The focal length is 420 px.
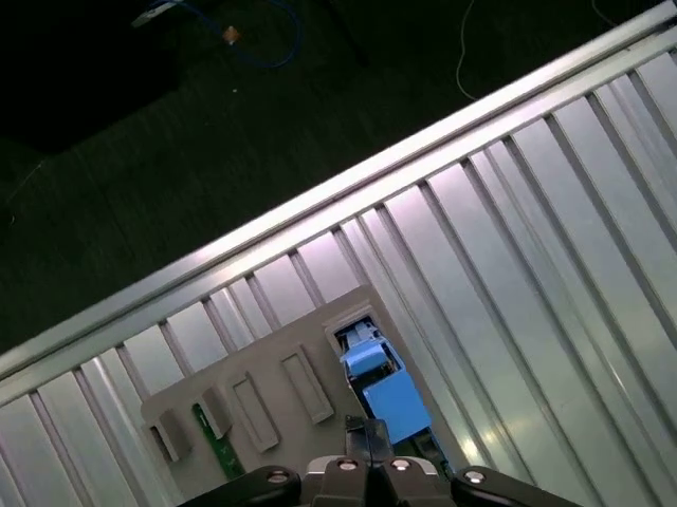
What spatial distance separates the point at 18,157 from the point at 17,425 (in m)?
1.117

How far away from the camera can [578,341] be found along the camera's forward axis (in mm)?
334

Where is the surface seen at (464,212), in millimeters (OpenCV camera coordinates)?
(103, -38, 341)

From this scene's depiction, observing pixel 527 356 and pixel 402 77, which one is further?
pixel 402 77

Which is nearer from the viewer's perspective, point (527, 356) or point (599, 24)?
point (527, 356)

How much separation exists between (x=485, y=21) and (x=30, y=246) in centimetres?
142.0

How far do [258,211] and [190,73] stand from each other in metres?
0.442

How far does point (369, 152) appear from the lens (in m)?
1.146

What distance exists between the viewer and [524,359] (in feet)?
1.098

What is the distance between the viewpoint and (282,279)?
338 mm

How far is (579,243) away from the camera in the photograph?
1.111ft

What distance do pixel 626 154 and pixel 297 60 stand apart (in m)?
1.017

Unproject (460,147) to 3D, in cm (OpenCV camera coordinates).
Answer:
(10.0, -9.2, 34.3)

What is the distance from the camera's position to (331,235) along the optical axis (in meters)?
0.339

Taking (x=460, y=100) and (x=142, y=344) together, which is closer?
(x=142, y=344)

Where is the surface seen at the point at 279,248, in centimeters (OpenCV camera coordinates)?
(-4.8, -0.8, 33.9)

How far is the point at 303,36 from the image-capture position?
3.855 ft

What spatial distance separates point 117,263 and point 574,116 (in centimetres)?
112.4

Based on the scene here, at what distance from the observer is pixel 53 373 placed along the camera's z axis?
33.4cm

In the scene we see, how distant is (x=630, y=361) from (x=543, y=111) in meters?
0.216

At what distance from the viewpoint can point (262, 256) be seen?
1.111ft
